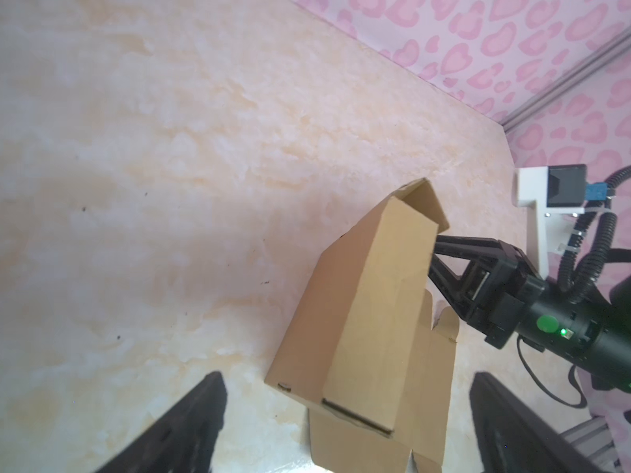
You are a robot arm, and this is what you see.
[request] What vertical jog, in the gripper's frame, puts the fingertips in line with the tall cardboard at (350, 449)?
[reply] Shift 23 centimetres down.
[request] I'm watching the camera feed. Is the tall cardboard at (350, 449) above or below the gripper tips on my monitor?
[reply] The tall cardboard at (350, 449) appears below the gripper tips in the photo.
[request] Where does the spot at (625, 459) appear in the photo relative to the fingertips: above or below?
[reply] In the photo, the spot at (625, 459) is below the fingertips.
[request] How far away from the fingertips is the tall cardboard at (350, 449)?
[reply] Around 25 centimetres, I'd say.
